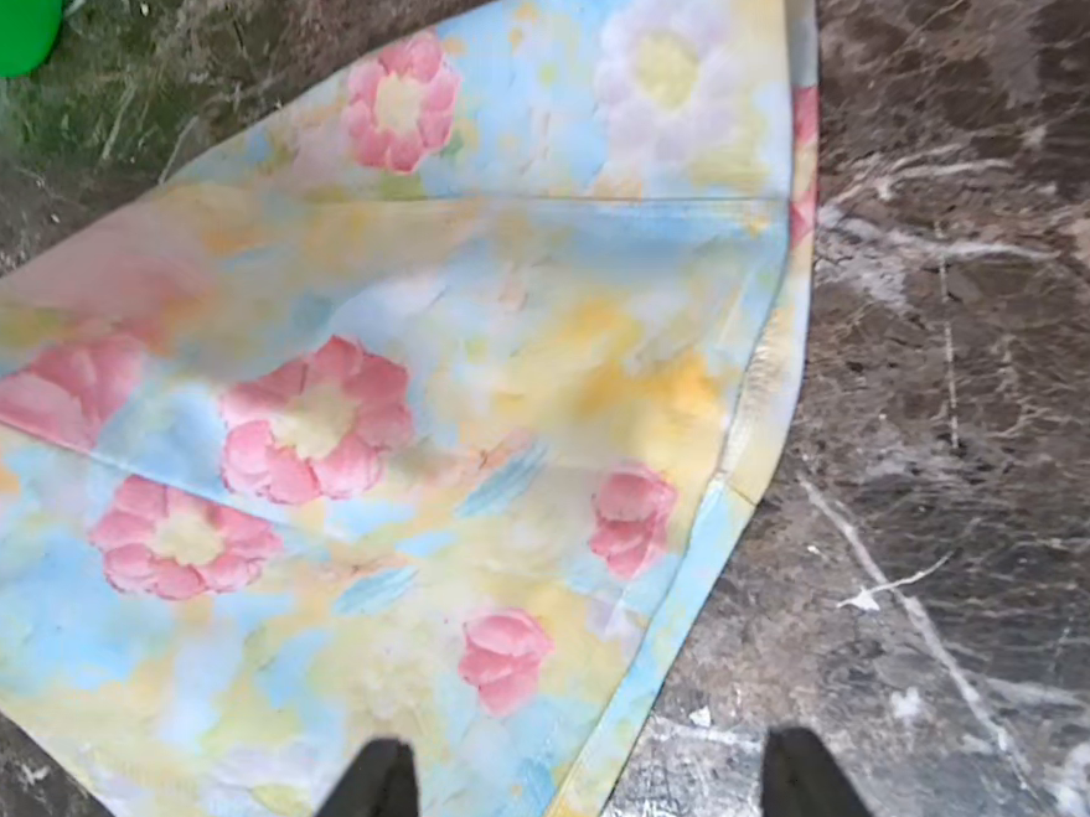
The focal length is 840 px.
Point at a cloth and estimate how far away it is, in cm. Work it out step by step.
Location: (314, 472)
Edges: (76, 777), (813, 177)
Apparent span = √((813 - 76)² + (777 - 177)²) = 950 px
True span ≈ 29.8 cm
Depth = focal length × true span / apparent span = 840 × 29.8 / 950 = 26.3 cm
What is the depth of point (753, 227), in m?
0.25
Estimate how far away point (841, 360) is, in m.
0.24
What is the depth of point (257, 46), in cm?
38.1
